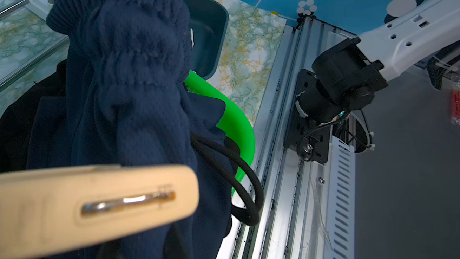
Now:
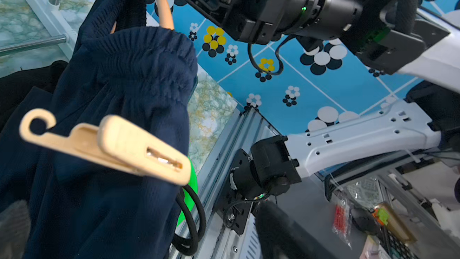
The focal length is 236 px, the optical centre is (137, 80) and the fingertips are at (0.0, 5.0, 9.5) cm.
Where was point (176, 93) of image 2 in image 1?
[144, 71]
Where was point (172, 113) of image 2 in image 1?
[138, 111]
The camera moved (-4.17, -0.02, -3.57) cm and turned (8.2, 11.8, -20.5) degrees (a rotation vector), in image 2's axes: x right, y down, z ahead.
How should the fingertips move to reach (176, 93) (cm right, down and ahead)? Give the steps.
In image 1: (144, 71)
Lens distortion: small
Without the rotation = (144, 71) rotated by (-8.2, -11.8, 20.5) degrees = (93, 99)
Disparity in x = 93 − 176 = -83 px
Pixels from centre = 93 − 137 = -44 px
Depth = (focal length × move right − pixels from centre × move ahead) ÷ disparity = (236 × (-4.17) − (-44) × (-3.57)) ÷ (-83) = (-984.12 − 157.08) ÷ (-83) = -1141.2 ÷ (-83) = 13.7 cm
Right of the camera = (x − centre x) × depth ÷ focal length = (176 − 137) × 13.7 ÷ 236 = 2.3 cm
Down from the camera = (y − centre y) × depth ÷ focal length = (93 − 80) × 13.7 ÷ 236 = 0.8 cm
From the fingertips = (right, down, depth) − fingertips = (2.3, 0.8, 13.7) − (0.0, 5.0, 9.5) = (2.3, -4.2, 4.2) cm
Would closing now pinch that exact spot? no
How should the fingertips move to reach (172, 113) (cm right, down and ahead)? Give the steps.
In image 1: (138, 111)
Lens distortion: small
Without the rotation = (138, 111) rotated by (-8.2, -11.8, 20.5) degrees = (71, 136)
Disparity in x = 71 − 172 = -101 px
Pixels from centre = 71 − 137 = -66 px
Depth = (focal length × move right − pixels from centre × move ahead) ÷ disparity = (236 × (-4.17) − (-66) × (-3.57)) ÷ (-101) = (-984.12 − 235.62) ÷ (-101) = -1219.74 ÷ (-101) = 12.1 cm
Right of the camera = (x − centre x) × depth ÷ focal length = (172 − 137) × 12.1 ÷ 236 = 1.8 cm
Down from the camera = (y − centre y) × depth ÷ focal length = (113 − 80) × 12.1 ÷ 236 = 1.7 cm
From the fingertips = (right, down, depth) − fingertips = (1.8, 1.7, 12.1) − (0.0, 5.0, 9.5) = (1.8, -3.3, 2.6) cm
Would closing now pinch that exact spot? no
